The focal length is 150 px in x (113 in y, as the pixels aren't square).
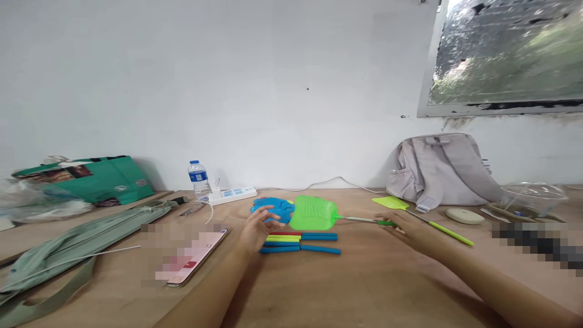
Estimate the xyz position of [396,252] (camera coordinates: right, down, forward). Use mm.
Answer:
(237, 268, 340)

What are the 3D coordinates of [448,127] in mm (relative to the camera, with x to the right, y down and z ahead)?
(684, -225, 651)

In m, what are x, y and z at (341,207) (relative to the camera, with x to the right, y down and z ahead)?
(0.169, 0.205, 0.533)

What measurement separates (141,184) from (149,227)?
1.749ft

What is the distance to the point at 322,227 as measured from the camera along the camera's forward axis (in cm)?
33.1

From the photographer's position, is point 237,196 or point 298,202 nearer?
point 298,202

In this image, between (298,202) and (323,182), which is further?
(323,182)

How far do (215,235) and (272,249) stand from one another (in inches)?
6.82

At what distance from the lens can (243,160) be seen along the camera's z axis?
0.733m

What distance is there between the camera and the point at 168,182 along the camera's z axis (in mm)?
799

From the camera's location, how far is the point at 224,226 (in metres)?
0.455

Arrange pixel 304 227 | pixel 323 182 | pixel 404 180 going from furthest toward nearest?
pixel 323 182, pixel 404 180, pixel 304 227

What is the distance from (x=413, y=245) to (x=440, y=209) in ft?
1.207

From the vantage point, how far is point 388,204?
55.7cm

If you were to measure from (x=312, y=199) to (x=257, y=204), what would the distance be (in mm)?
316

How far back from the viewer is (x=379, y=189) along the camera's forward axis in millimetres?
709

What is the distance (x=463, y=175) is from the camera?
21.71 inches

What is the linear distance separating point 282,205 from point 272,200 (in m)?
0.067

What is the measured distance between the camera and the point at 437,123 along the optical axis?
0.651m

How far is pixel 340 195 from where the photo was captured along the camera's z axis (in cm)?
63.9

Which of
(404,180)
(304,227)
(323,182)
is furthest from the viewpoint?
(323,182)

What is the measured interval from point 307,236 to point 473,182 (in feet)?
2.196

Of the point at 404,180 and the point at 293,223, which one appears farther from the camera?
the point at 404,180
